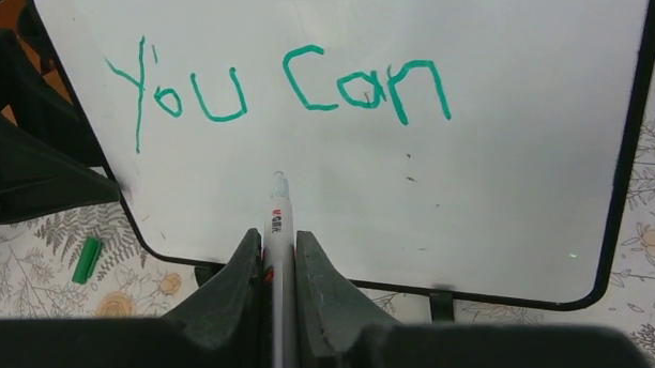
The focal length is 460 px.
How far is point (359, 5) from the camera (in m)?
0.199
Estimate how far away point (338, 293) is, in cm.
9.1
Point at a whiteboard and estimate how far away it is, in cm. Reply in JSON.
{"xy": [468, 20], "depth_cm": 18.7}
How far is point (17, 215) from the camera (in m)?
0.305
